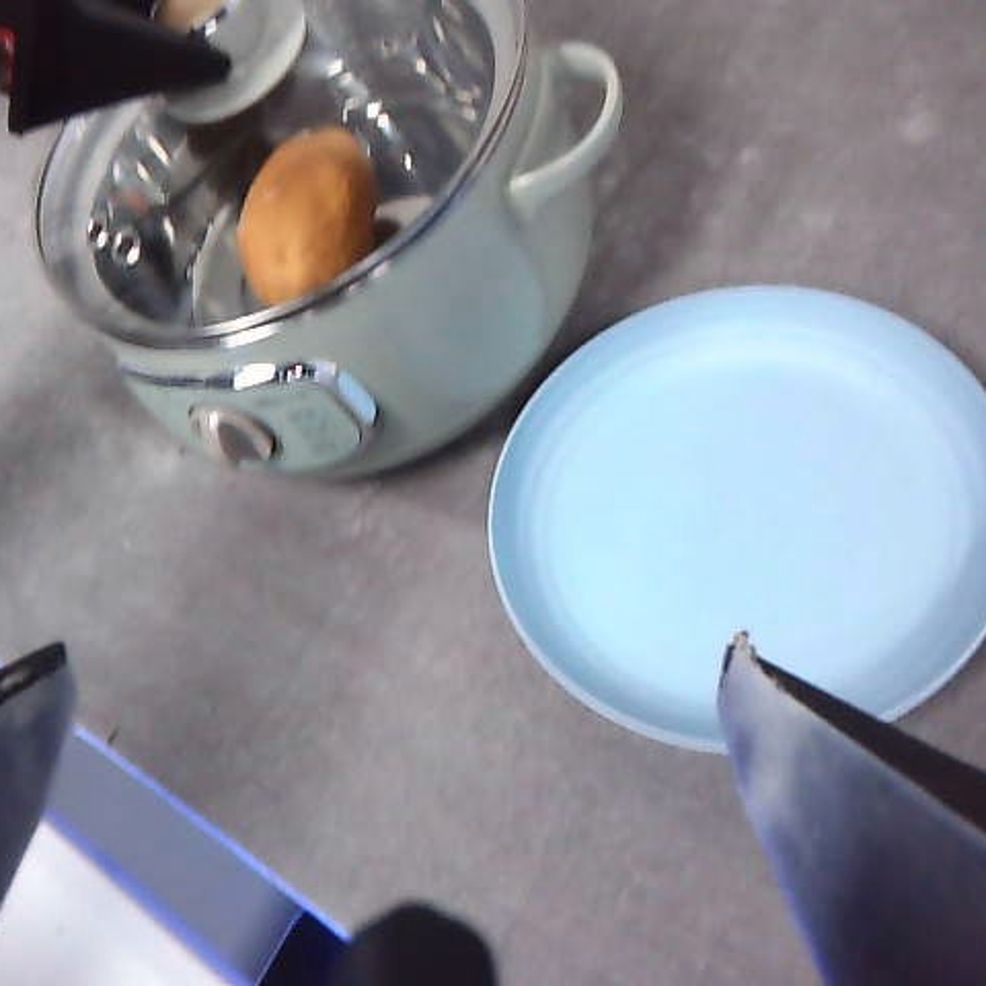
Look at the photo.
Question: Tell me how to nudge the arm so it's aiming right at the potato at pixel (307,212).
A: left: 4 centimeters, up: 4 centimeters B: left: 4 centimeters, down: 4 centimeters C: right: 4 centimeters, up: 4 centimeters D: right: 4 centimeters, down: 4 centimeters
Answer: A: left: 4 centimeters, up: 4 centimeters

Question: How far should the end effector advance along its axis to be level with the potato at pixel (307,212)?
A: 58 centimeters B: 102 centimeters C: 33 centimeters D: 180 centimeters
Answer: C: 33 centimeters

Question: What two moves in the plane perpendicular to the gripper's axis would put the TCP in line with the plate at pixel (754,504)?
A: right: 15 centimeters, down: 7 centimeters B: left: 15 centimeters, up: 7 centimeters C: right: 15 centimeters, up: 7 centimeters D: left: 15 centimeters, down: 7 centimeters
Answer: A: right: 15 centimeters, down: 7 centimeters

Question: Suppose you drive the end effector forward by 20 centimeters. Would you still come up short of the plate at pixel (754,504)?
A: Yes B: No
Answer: A: Yes

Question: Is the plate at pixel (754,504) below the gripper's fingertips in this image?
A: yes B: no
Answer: B: no

